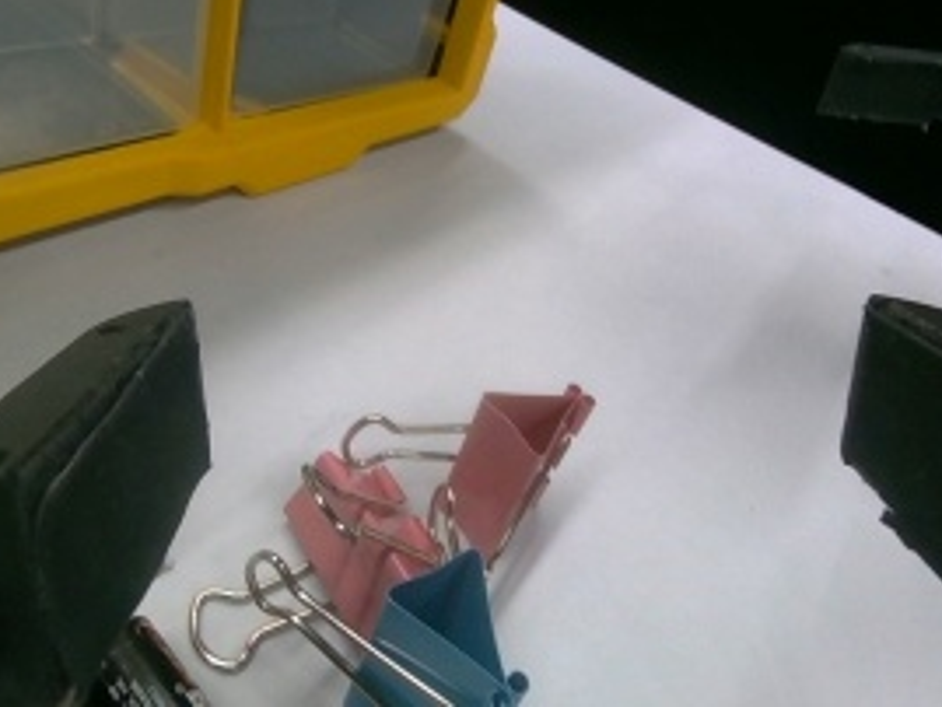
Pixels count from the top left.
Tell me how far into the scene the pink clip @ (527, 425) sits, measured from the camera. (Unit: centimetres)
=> 17.6 centimetres
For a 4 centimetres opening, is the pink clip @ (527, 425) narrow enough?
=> yep
